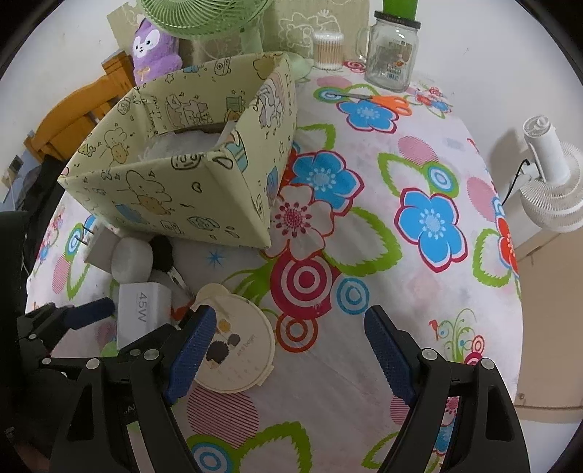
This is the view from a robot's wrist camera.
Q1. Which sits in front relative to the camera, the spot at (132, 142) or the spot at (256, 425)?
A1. the spot at (256, 425)

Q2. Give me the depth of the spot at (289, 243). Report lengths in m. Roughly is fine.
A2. 0.18 m

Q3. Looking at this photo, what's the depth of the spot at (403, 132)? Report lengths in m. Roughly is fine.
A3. 0.23 m

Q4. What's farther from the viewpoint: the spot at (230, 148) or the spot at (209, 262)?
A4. the spot at (209, 262)

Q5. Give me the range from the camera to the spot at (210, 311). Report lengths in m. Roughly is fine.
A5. 0.11 m

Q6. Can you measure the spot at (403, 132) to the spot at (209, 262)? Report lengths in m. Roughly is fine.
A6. 0.26 m

